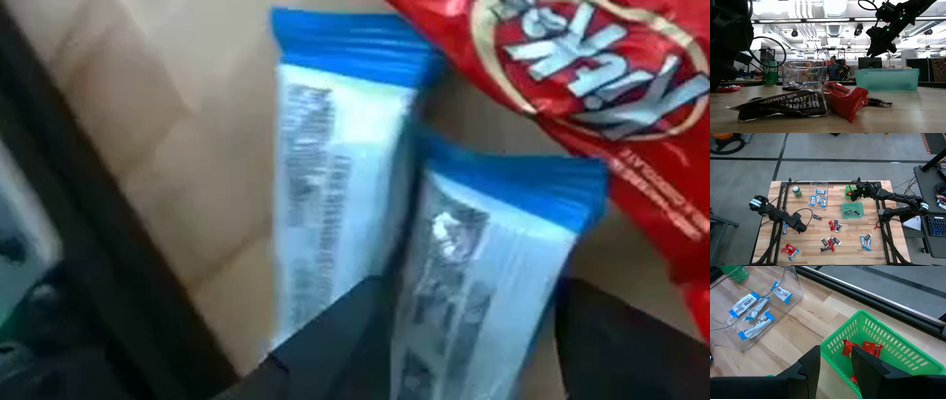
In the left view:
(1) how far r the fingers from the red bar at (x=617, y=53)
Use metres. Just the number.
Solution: 0.048
